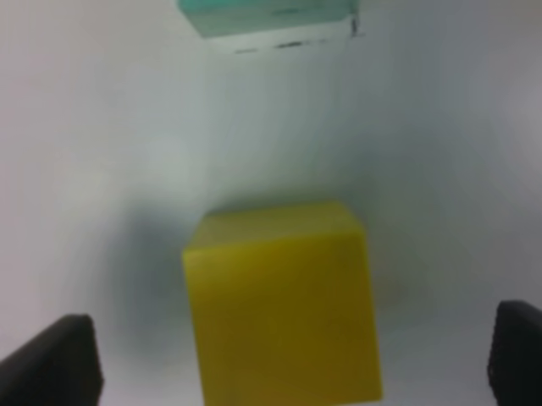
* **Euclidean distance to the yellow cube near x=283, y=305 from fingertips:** 10 millimeters
